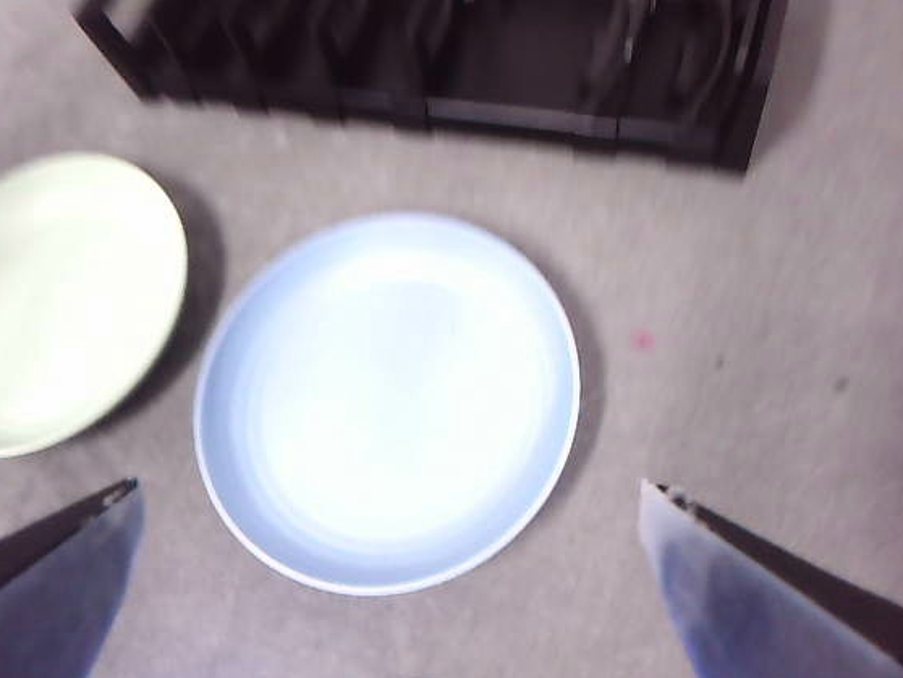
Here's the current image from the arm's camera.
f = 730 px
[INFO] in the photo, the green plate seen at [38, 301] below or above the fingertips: above
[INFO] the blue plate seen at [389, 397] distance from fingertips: 25.4cm
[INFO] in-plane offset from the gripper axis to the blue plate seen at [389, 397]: 1.0cm left; 8.7cm down
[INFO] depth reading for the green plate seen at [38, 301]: 46.7cm
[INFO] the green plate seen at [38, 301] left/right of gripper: left
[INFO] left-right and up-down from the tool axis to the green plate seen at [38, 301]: 23.6cm left; 6.3cm down
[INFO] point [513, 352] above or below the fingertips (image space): above
